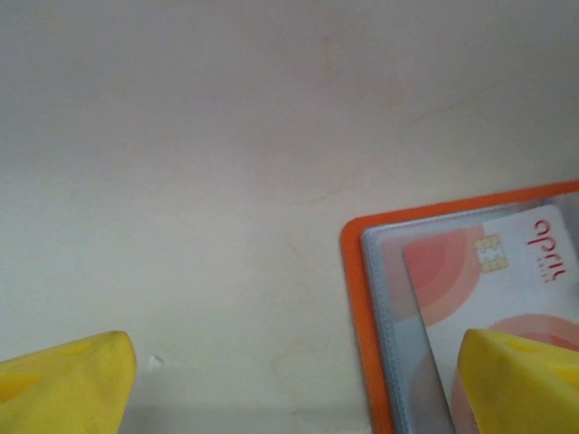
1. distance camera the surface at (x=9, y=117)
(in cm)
12.8 cm
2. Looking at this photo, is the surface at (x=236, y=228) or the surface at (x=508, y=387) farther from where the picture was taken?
the surface at (x=236, y=228)
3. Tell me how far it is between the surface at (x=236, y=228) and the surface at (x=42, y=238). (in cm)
6.8 cm
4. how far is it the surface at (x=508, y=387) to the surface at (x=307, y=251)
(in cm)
6.8 cm
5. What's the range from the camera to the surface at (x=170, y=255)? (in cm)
12.3 cm
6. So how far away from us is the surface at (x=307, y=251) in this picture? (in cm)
12.4 cm
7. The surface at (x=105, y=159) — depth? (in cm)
12.6 cm
